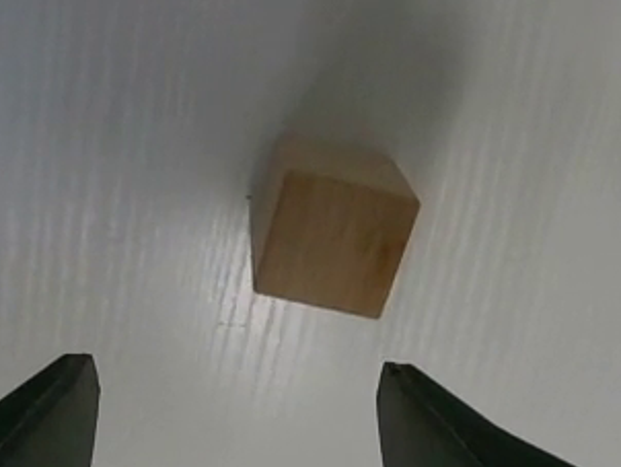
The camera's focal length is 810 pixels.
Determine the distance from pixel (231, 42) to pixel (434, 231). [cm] Approx. 6.9 centimetres.
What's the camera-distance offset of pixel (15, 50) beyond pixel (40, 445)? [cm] Approx. 7.4 centimetres.
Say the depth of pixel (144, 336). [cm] Approx. 21.1 centimetres.
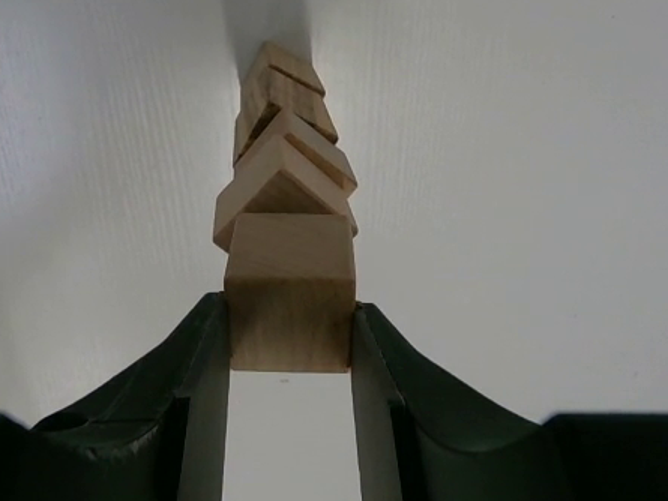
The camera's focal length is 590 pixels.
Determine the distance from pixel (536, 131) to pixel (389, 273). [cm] Approx. 12.6 centimetres.
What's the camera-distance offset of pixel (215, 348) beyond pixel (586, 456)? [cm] Approx. 7.5 centimetres.
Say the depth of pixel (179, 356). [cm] Approx. 10.0 centimetres.
